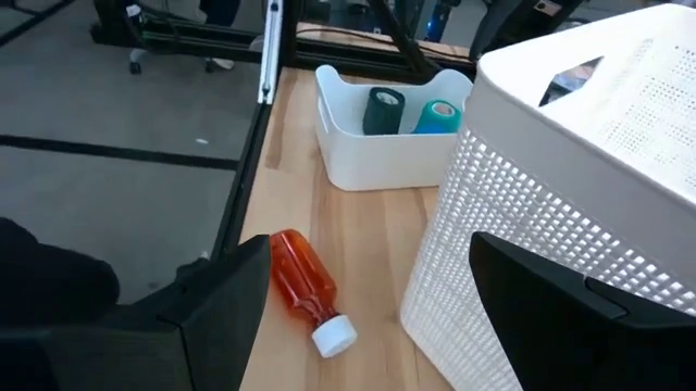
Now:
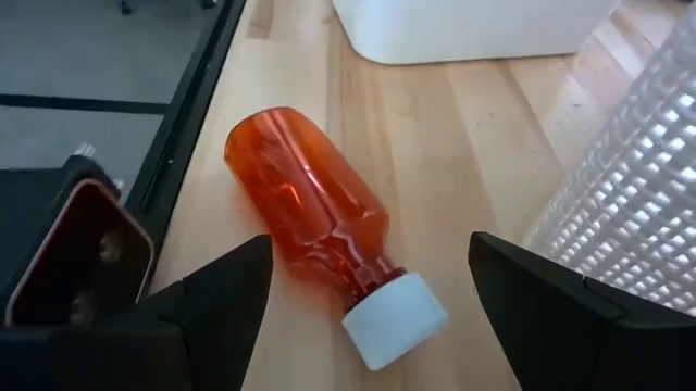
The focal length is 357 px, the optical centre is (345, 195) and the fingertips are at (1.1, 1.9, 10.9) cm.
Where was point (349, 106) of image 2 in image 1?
[323, 220]
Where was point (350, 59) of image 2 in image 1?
[326, 185]
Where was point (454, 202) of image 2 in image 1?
[372, 281]
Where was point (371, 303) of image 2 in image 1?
[324, 327]
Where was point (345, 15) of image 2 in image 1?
[325, 157]
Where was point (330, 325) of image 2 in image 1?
[305, 339]
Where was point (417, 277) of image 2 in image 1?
[345, 317]
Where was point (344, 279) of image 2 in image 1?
[313, 317]
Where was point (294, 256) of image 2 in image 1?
[292, 306]
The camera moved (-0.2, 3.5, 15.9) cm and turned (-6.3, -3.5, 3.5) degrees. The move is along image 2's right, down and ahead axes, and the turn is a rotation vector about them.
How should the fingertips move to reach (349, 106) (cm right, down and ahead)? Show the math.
In image 1: (323, 220)
Lens distortion: small
With the camera's turn undone = (323, 220) rotated by (6.3, 3.5, -3.5) degrees = (345, 181)
Parallax in y = 181 − 106 = 75 px
Pixels from centre = 181 − 195 = -14 px
Depth = (focal length × move down − pixels from centre × move ahead) ÷ parallax = (357 × 3.5 − (-14) × 15.9) ÷ 75 = (1249.5 − (-222.6)) ÷ 75 = 1472.1 ÷ 75 = 19.6 cm
Right of the camera = (x − centre x) × depth ÷ focal length = (349 − 345) × 19.6 ÷ 357 = 0.2 cm
Down from the camera = (y − centre y) × depth ÷ focal length = (106 − 195) × 19.6 ÷ 357 = -4.9 cm
From the fingertips = (right, down, depth) − fingertips = (0.2, -4.9, 19.6) − (1.1, 1.9, 10.9) = (-0.9, -6.8, 8.7) cm
Between the fingers? no
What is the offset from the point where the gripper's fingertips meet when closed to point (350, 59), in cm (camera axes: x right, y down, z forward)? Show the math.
In image 1: (326, 185)
Lens distortion: small
With the camera's turn undone = (326, 185) rotated by (6.3, 3.5, -3.5) degrees = (346, 146)
Parallax in y = 146 − 59 = 87 px
Pixels from centre = 146 − 195 = -49 px
Depth = (focal length × move down − pixels from centre × move ahead) ÷ parallax = (357 × 3.5 − (-49) × 15.9) ÷ 87 = (1249.5 − (-779.1)) ÷ 87 = 2028.6 ÷ 87 = 23.3 cm
Right of the camera = (x − centre x) × depth ÷ focal length = (350 − 345) × 23.3 ÷ 357 = 0.3 cm
Down from the camera = (y − centre y) × depth ÷ focal length = (59 − 195) × 23.3 ÷ 357 = -8.9 cm
From the fingertips = (right, down, depth) − fingertips = (0.3, -8.9, 23.3) − (1.1, 1.9, 10.9) = (-0.8, -10.8, 12.4) cm
Between the fingers? no
